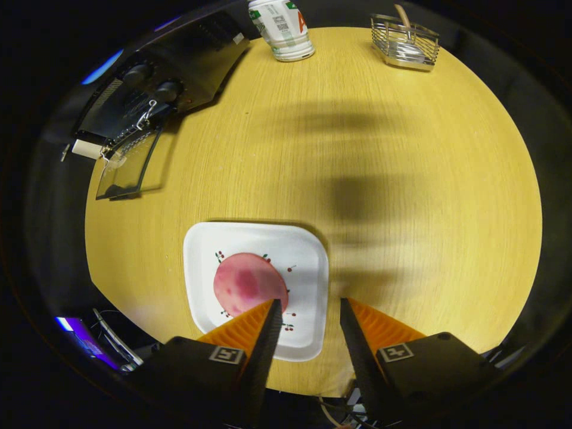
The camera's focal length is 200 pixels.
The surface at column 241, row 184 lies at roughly 8 in from the camera.
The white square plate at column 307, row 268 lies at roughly 7 in from the camera.
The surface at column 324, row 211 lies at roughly 7 in from the camera.
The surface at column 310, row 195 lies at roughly 7 in from the camera.
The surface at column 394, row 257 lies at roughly 6 in from the camera.
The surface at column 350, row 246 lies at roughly 6 in from the camera.
